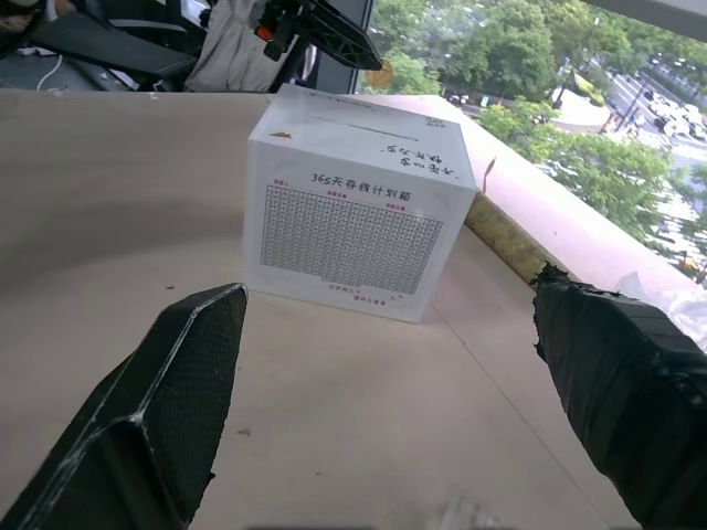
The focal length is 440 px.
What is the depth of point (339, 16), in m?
0.343
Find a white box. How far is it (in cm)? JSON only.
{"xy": [365, 187], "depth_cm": 29.9}
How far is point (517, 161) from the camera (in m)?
0.684
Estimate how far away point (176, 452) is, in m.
0.065
